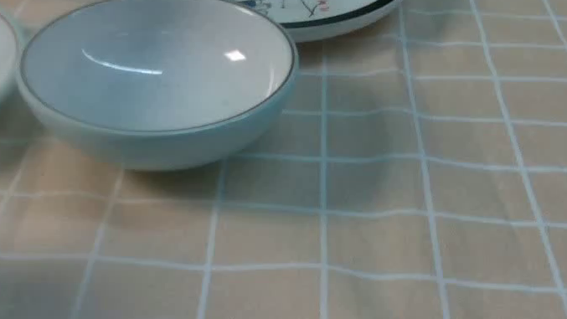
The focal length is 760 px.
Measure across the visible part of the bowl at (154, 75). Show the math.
Physical size ≈ 12.1 cm
Edge pixels: (20, 82), (294, 82)
Size in pixels = 294 - 20 = 274 px
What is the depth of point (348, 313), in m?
0.295
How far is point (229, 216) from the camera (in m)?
0.336
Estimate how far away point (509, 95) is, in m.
0.412
